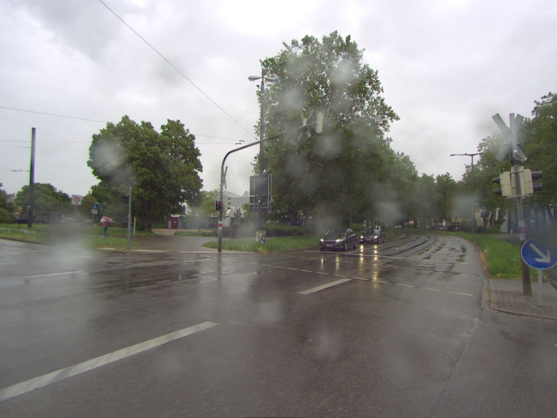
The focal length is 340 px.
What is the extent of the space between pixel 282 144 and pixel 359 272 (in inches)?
642

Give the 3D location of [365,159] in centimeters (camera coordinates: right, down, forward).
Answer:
(823, -455, 3273)

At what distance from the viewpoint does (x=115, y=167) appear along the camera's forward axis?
35.9 m

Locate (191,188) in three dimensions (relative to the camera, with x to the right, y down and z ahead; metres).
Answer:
(-10.01, -2.28, 39.42)

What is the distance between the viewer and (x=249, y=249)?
19926 mm

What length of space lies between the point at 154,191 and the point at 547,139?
37.4m

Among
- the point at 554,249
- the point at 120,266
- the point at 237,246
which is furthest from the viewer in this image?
the point at 237,246

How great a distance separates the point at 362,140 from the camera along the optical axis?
32.3m

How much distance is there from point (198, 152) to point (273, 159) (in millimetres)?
17433

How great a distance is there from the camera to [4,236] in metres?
25.4

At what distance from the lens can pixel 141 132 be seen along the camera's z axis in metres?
36.1

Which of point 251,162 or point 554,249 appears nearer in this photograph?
point 554,249

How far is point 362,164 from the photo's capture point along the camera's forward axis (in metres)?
30.7

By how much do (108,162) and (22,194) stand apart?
49434mm

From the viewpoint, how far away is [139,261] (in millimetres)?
12869

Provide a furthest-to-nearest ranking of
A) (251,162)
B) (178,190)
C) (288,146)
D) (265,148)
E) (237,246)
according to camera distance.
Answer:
(178,190) > (251,162) > (265,148) > (288,146) > (237,246)

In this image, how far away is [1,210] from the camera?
54989 mm

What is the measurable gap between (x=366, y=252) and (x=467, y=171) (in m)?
48.3

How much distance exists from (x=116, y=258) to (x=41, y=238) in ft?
37.2

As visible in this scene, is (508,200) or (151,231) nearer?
(508,200)

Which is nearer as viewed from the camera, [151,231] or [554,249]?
[554,249]

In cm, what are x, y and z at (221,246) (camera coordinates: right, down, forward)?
(-369, 237, 2237)

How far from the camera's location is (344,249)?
2161cm
